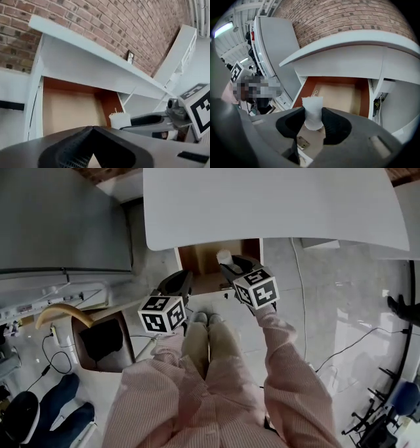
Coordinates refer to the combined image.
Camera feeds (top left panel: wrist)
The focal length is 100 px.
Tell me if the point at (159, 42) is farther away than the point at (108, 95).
Yes
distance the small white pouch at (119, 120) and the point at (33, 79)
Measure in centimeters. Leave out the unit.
18.0
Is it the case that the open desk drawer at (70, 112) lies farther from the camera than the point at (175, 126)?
Yes
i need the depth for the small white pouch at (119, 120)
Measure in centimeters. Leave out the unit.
18.5
